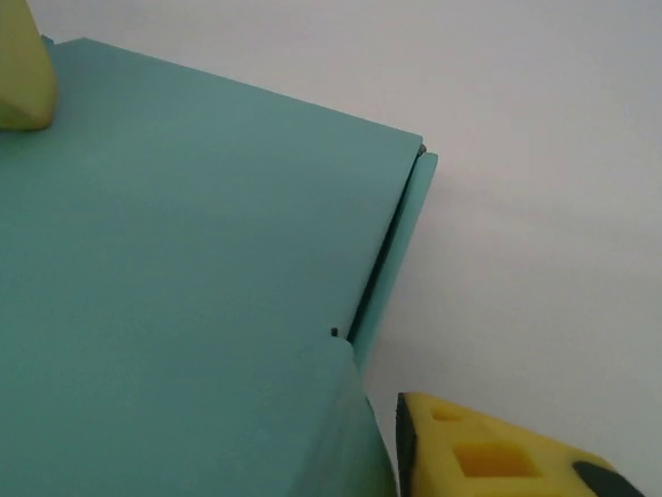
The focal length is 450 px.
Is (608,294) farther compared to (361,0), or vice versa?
(361,0)

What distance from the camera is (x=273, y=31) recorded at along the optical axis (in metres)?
0.27

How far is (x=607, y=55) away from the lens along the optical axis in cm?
28.2

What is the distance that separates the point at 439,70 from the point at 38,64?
20.2 centimetres

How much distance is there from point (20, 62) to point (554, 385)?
0.594ft

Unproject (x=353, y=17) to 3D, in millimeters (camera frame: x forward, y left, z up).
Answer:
(284, -15, 147)

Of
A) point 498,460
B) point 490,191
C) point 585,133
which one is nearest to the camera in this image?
point 498,460

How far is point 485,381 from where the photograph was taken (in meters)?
0.15

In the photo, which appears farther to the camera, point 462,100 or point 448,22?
point 448,22

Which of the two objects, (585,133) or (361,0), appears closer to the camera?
(585,133)

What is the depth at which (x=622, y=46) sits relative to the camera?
0.956 ft

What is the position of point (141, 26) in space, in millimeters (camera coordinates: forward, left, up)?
(258, 108, 127)

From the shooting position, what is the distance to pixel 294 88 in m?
0.23

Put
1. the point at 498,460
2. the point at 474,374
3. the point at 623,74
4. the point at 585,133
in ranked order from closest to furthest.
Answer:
the point at 498,460
the point at 474,374
the point at 585,133
the point at 623,74

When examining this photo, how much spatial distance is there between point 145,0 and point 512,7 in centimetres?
24.6

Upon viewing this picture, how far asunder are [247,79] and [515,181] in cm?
14.5

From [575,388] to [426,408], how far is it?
0.308 feet

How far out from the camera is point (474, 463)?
0.07 meters

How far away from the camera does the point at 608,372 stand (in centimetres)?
15.1

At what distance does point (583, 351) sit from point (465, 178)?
0.09 m

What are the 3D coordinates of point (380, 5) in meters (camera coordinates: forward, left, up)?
(0.297, -0.033, 0.163)

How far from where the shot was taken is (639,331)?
6.39 inches

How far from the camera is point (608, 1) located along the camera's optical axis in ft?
1.08
